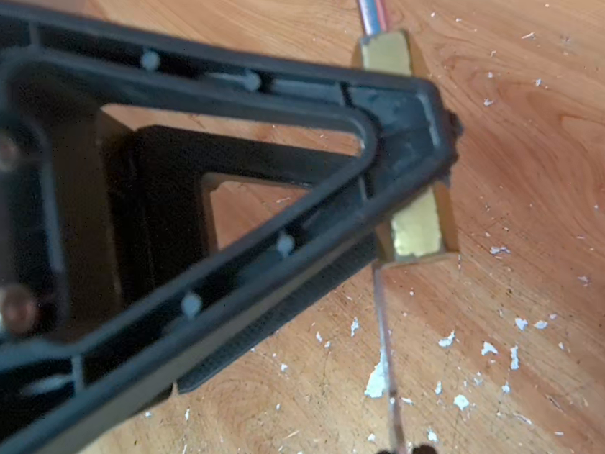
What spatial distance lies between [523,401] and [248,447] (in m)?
0.122

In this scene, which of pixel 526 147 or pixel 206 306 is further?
pixel 526 147

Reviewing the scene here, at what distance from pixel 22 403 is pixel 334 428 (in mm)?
160

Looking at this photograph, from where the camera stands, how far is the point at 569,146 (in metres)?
0.212

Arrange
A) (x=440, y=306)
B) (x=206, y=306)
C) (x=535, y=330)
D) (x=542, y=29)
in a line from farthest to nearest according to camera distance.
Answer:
(x=542, y=29) → (x=440, y=306) → (x=535, y=330) → (x=206, y=306)

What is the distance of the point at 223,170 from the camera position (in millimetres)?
138

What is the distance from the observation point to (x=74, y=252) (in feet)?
0.273

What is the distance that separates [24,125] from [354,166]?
4.9 centimetres

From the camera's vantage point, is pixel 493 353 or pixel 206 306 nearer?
pixel 206 306

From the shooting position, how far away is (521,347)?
0.189 m

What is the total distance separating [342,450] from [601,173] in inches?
6.39

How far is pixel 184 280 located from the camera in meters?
0.075

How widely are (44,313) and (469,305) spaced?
17.0cm

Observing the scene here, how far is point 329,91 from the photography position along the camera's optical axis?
0.083 m

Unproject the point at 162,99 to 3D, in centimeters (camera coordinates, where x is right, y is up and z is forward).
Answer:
(-2.2, 2.0, 8.6)

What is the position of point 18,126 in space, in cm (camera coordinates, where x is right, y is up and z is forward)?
(-4.0, 1.4, 8.1)

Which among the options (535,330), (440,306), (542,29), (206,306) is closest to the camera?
(206,306)

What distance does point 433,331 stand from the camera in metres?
0.210

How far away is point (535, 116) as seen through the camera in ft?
0.744

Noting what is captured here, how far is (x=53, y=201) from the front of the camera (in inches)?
3.24

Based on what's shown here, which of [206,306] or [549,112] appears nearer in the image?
[206,306]

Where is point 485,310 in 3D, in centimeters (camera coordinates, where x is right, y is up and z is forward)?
(8.0, -3.4, 20.2)
